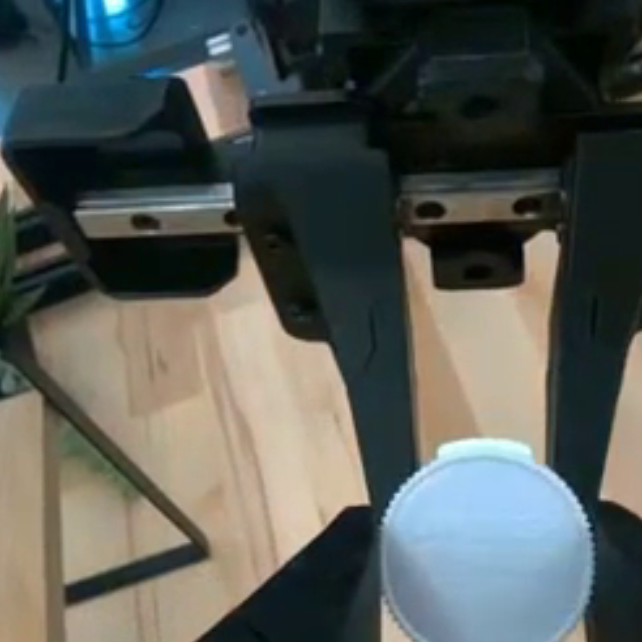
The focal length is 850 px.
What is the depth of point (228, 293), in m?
0.502
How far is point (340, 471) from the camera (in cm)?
42.3
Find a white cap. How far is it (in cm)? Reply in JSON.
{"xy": [484, 520], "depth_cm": 9.9}
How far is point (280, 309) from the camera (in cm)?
18.4
